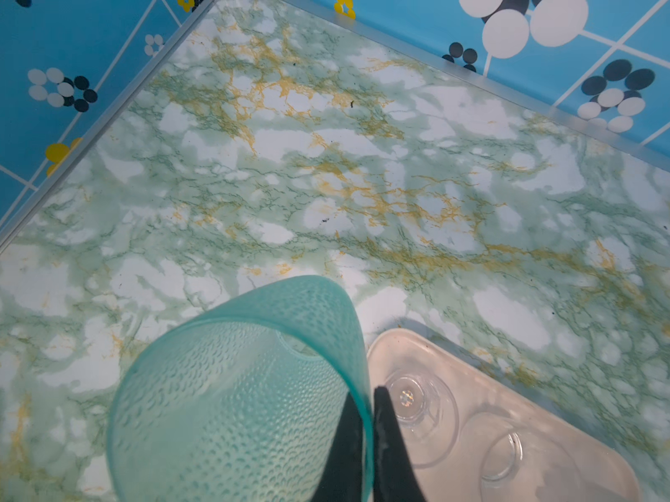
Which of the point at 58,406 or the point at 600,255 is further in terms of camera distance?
the point at 58,406

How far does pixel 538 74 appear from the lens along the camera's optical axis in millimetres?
341

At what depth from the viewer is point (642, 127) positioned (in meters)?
0.317

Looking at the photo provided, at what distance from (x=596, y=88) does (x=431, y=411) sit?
0.411 m

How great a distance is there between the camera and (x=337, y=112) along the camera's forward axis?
37.2 centimetres

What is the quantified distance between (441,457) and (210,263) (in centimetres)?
30.8

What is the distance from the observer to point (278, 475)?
0.117m

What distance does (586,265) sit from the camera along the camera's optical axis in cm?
28.8

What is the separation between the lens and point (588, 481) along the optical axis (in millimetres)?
242

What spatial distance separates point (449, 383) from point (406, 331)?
63 millimetres

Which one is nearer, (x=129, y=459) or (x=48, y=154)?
(x=129, y=459)

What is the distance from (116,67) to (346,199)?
418 millimetres

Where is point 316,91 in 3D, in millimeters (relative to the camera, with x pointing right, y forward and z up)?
(-23, 383, 204)

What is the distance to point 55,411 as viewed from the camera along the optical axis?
1.068ft

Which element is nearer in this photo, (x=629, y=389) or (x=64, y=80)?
(x=629, y=389)

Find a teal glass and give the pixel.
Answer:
[233,391]

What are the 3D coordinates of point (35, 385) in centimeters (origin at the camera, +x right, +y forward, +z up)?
(-31.2, 33.5, -13.1)

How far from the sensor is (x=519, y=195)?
31.6 cm
